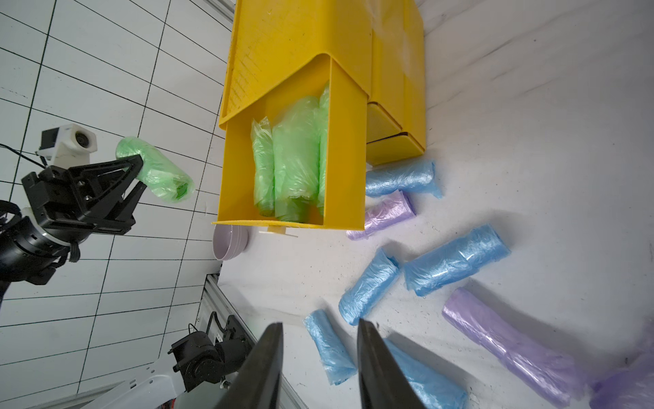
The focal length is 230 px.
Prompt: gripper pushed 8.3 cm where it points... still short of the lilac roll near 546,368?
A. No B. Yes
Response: A

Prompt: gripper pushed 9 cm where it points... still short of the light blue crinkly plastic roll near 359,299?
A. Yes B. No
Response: A

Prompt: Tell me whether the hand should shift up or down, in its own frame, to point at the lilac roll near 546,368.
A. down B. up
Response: A

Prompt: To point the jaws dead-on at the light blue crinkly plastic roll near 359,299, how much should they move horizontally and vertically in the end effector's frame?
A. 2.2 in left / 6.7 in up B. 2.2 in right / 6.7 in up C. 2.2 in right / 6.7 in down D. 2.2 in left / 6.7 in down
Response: C

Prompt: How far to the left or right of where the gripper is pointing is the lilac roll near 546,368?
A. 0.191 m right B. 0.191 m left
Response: A

